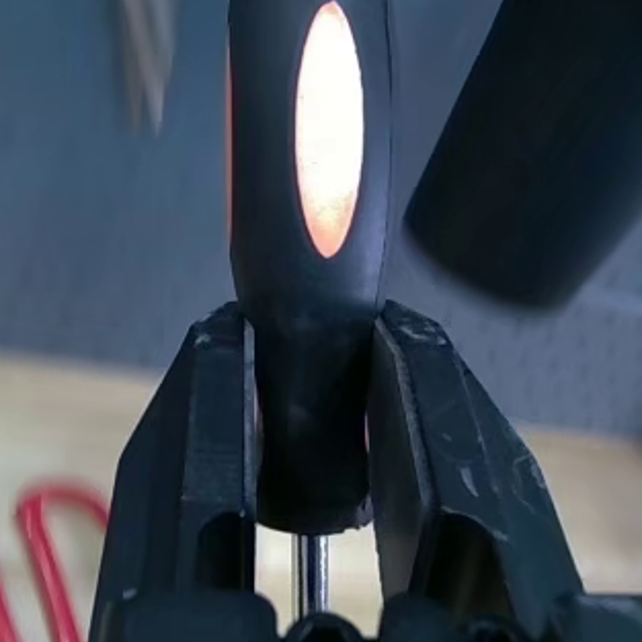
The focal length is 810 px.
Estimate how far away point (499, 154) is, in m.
0.226
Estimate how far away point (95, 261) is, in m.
0.363
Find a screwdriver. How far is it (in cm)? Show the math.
Position in the image: (310, 165)
Edges: (230, 259), (382, 259)
Size in the image = 382 - 230 = 152 px
Physical size ≈ 2.1 cm
Depth = focal length * physical size / size in the image = 810 * 2.1 / 152 = 11.2 cm
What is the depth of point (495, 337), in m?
0.452
